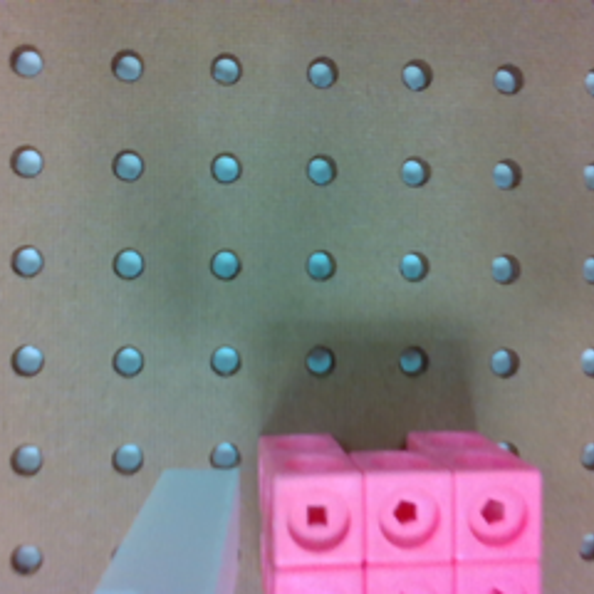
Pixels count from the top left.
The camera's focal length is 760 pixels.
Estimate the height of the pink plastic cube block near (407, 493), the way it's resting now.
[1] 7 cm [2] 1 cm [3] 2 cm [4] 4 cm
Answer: [4]
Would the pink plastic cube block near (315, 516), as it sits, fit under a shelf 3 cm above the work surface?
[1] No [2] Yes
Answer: [1]
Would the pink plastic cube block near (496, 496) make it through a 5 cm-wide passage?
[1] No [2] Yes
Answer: [2]
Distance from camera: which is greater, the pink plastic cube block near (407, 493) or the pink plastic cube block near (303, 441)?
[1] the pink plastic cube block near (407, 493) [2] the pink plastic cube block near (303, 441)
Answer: [2]
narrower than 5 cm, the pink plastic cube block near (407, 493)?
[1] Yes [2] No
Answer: [1]
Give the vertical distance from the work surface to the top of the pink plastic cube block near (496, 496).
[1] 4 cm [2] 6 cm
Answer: [1]
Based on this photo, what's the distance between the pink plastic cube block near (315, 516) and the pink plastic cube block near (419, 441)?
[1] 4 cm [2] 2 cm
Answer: [1]
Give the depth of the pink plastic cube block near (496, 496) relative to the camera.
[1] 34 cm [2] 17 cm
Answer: [2]
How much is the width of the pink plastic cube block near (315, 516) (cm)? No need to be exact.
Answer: 2 cm
